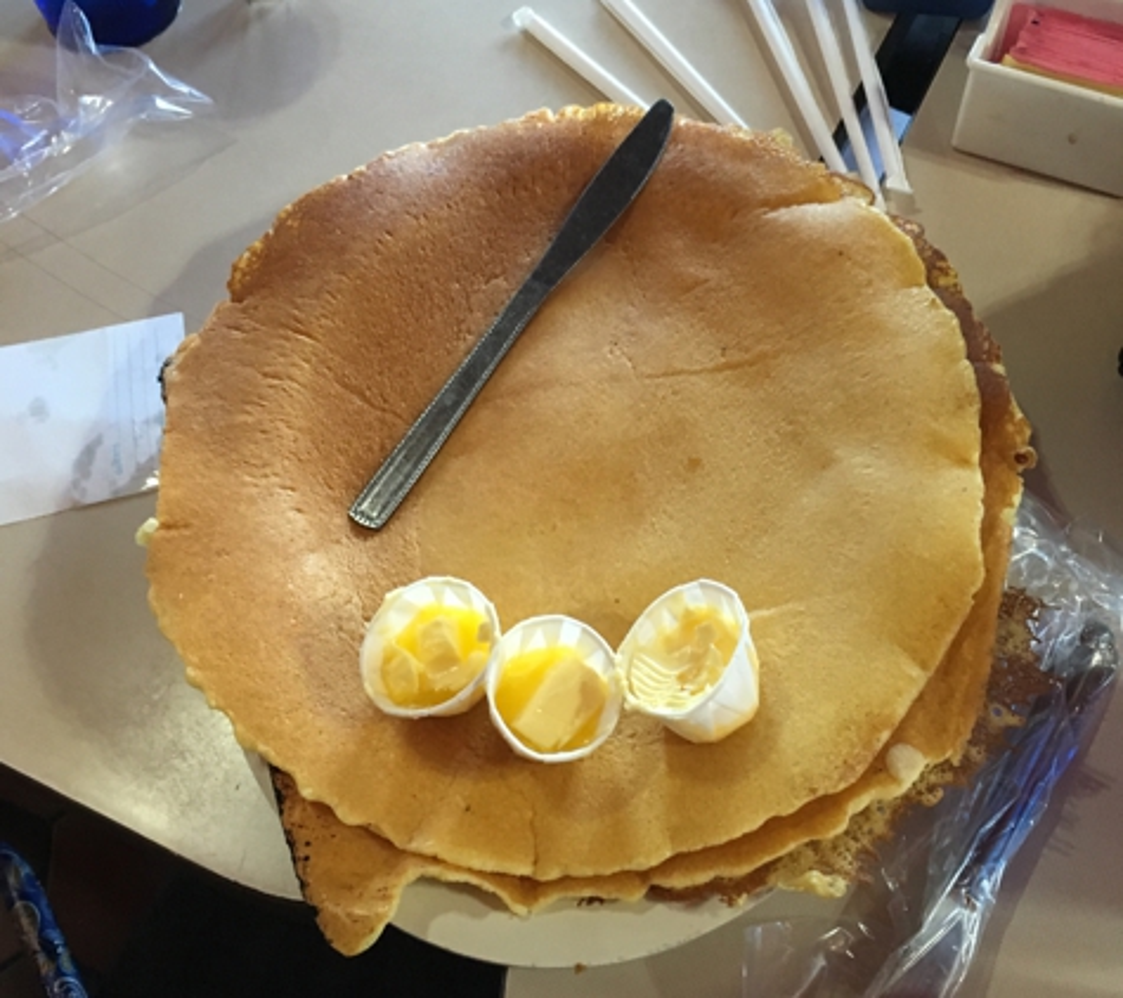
- spatial distance the butter portion located at 552,698 to the white plate located at 554,928: 10 cm
- lens-to-white plastic container located at 708,701 distance: 54 cm
- depth at the white plate: 59 cm
- depth reading for the butter knife: 64 cm
- depth to the butter portion located at 552,698: 56 cm
- camera-to-large pancake located at 575,476 distance: 62 cm
